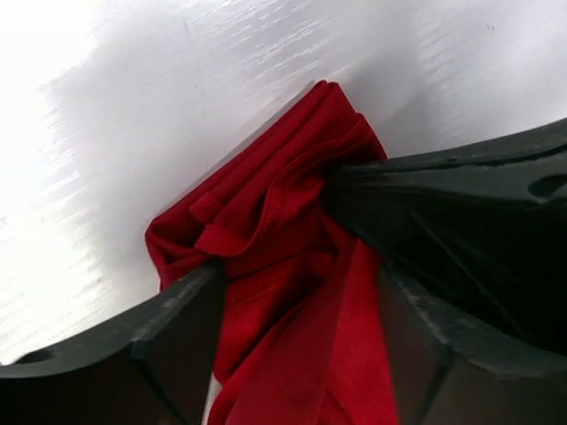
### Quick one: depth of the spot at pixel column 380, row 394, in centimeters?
19.0 centimeters

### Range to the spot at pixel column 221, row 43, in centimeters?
13.3 centimeters

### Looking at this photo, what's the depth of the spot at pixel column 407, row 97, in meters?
0.158 meters

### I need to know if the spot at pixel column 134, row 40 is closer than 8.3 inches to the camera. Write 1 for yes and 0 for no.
1

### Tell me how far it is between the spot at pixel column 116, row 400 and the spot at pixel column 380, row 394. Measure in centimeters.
14.5 centimeters

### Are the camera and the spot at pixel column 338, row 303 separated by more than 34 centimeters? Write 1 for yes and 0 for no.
0

